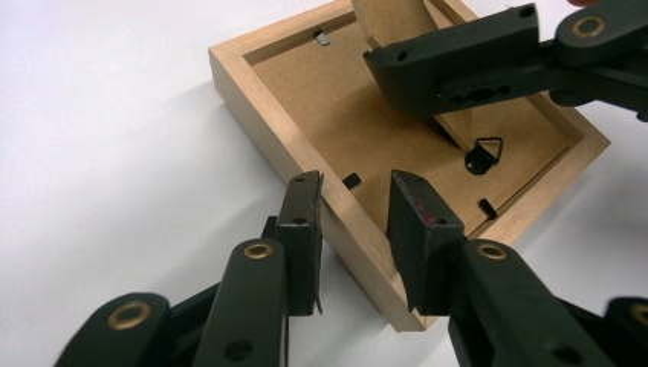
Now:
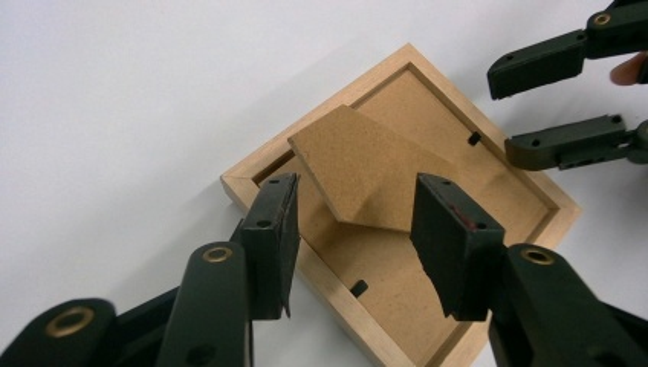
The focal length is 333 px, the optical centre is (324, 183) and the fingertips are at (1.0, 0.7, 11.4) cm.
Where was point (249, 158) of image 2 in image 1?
[242, 37]
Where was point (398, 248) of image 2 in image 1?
[397, 140]
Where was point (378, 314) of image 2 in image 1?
[369, 205]
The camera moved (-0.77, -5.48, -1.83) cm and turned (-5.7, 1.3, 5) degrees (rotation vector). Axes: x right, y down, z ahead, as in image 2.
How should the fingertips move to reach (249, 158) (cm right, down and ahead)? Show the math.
Same point in image 1: (242, 37)
Lens distortion: small
With the camera's turn undone = (242, 37) rotated by (5.7, -1.3, -5) degrees = (215, 3)
Shift in y = 3 − 158 = -155 px
Pixels from centre = 3 − 183 = -180 px
Depth = (focal length × move down − pixels from centre × move ahead) / shift = (333 × (-5.48) − (-180) × (-1.83)) / (-155) = (-1824.84 − 329.4) / (-155) = -2154.24 / (-155) = 13.9 cm
Right of the camera = (x − centre x) × depth / focal length = (249 − 324) × 13.9 / 333 = -3.1 cm
Down from the camera = (y − centre y) × depth / focal length = (158 − 183) × 13.9 / 333 = -1.0 cm
From the fingertips = (right, down, depth) − fingertips = (-3.1, -1.0, 13.9) − (1.0, 0.7, 11.4) = (-4.1, -1.7, 2.5) cm
Between the fingers? no
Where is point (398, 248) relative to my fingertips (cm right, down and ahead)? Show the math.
Same point in image 1: (397, 140)
Lens distortion: small
With the camera's turn undone = (397, 140) rotated by (5.7, -1.3, -5) degrees = (385, 100)
Shift in y = 100 − 248 = -148 px
Pixels from centre = 100 − 183 = -83 px
Depth = (focal length × move down − pixels from centre × move ahead) / shift = (333 × (-5.48) − (-83) × (-1.83)) / (-148) = (-1824.84 − 151.89) / (-148) = -1976.73 / (-148) = 13.4 cm
Right of the camera = (x − centre x) × depth / focal length = (398 − 324) × 13.4 / 333 = 3.0 cm
Down from the camera = (y − centre y) × depth / focal length = (248 − 183) × 13.4 / 333 = 2.6 cm
From the fingertips = (right, down, depth) − fingertips = (3.0, 2.6, 13.4) − (1.0, 0.7, 11.4) = (2.0, 1.9, 2.0) cm
Between the fingers? no
